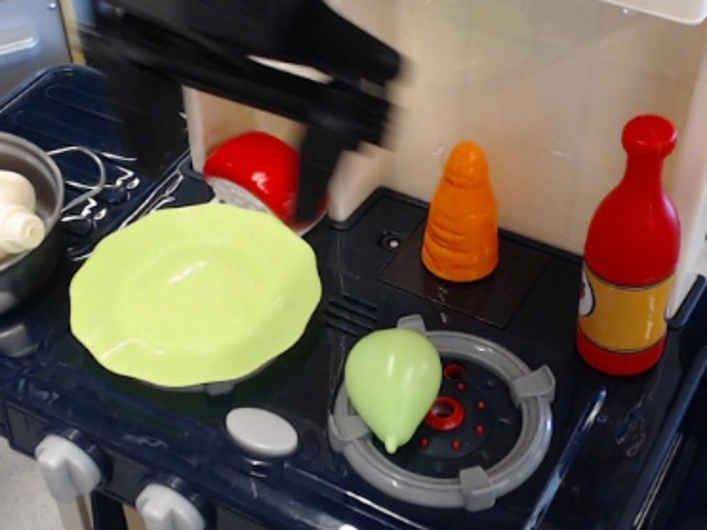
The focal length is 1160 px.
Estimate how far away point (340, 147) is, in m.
0.352
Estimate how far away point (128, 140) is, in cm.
37.7
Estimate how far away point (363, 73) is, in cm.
33.7
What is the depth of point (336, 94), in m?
0.348
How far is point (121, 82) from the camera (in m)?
0.358
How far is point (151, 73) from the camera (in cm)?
35.6
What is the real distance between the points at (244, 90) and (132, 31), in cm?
3.8
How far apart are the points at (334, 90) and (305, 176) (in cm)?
3.1
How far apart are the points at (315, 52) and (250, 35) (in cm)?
1.9
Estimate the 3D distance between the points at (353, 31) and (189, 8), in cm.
4.9
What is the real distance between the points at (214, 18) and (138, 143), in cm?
6.2
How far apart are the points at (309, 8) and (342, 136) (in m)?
0.041
